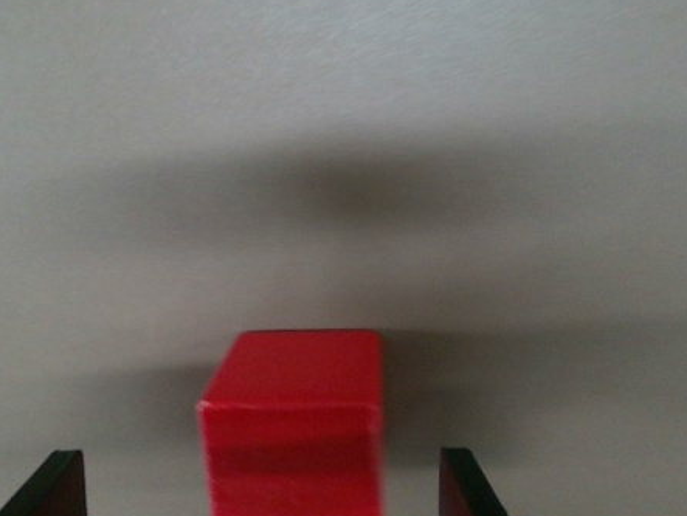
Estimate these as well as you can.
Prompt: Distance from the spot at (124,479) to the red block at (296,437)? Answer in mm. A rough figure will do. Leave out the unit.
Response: 100

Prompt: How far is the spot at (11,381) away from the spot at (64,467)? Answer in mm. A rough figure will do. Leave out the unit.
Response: 98

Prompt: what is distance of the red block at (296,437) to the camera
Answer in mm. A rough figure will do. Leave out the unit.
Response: 162

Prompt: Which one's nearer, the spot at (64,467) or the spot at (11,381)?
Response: spot at (64,467)

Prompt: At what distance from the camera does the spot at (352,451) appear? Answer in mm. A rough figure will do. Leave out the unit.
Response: 162

